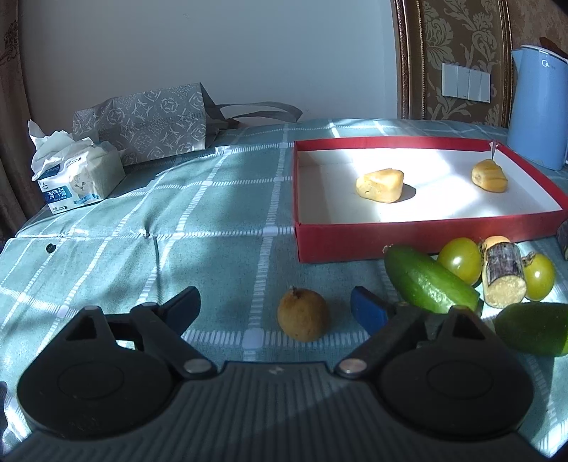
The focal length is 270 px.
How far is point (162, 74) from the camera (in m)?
0.609
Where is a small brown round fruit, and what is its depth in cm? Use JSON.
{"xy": [302, 314], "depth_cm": 13.6}
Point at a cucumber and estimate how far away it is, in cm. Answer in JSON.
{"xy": [428, 280], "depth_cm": 13.0}
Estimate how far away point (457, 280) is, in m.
0.123
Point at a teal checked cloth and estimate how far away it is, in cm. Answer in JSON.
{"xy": [177, 220], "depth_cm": 26.1}
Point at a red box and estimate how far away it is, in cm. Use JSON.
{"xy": [367, 238], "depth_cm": 16.9}
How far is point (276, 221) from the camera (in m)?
0.240
